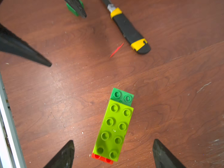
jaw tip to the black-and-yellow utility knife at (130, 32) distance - 26.1 centimetres
